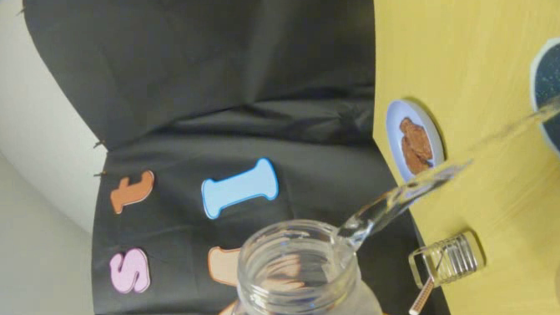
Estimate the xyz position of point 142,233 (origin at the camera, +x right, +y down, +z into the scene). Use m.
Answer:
(-0.568, 0.317, 0.969)

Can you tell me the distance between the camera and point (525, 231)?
0.662 ft

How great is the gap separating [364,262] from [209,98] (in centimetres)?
99.3

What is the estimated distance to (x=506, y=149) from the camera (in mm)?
227

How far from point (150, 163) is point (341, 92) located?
0.961 meters

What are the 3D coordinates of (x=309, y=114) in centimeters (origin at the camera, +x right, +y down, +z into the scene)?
(10.9, -19.3, 105.5)

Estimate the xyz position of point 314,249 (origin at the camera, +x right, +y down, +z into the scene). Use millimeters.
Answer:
(12, 37, 92)

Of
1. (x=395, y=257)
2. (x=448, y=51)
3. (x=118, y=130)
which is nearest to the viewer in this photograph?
(x=448, y=51)

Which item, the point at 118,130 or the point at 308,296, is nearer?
the point at 308,296

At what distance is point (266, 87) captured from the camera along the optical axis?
1127 mm

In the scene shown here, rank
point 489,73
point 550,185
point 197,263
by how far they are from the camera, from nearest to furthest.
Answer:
point 550,185
point 489,73
point 197,263

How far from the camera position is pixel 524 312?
0.180 meters

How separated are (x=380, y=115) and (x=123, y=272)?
44.02 inches

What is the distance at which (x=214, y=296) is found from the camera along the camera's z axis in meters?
0.690

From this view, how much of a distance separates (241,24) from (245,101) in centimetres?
40.3

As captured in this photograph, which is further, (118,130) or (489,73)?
(118,130)

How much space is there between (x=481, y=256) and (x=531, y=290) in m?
0.113

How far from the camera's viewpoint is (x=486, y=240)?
28.7 cm

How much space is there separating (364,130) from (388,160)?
24.0 cm

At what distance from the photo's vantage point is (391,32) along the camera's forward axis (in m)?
0.434

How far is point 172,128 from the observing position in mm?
1313

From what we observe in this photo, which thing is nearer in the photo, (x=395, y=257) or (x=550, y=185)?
(x=550, y=185)

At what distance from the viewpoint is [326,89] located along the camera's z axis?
3.672 ft
